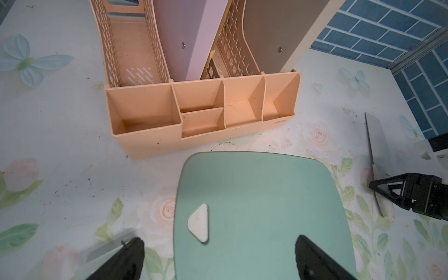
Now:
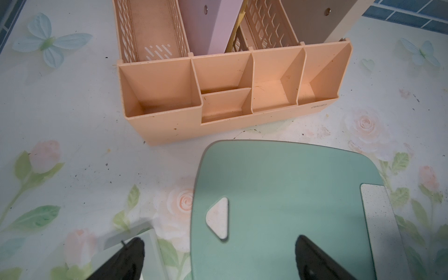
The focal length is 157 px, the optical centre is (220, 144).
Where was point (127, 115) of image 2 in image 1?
[114, 133]
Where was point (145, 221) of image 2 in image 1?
[129, 232]
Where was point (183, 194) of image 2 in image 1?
[165, 204]
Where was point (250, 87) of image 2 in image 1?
[222, 107]
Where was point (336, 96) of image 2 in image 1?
[293, 113]
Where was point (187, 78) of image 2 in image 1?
[168, 99]
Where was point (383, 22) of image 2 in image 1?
[327, 55]
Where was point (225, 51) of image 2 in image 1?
[201, 78]
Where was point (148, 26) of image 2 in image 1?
[130, 50]
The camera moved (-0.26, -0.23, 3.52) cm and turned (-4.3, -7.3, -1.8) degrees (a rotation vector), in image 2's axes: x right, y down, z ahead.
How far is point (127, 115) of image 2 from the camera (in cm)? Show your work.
Match in image 1: (114, 133)
Lens distortion: small
Without the rotation = (114, 133) rotated by (4.3, 7.3, 1.8) degrees = (141, 119)
Parallax in x = 141 - 127 = 14 px
Pixels from centre = 141 - 220 = -79 px
Depth = (focal length × move right - pixels from centre × move ahead) / parallax = (157 × (-0.26) - (-79) × 3.52) / 14 = (-40.82 - (-278.08)) / 14 = 237.26 / 14 = 16.9 cm
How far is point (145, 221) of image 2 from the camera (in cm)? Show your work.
Match in image 1: (129, 232)
Lens distortion: small, but non-square pixels can throw off triangulation
Depth ≈ 22.3 cm
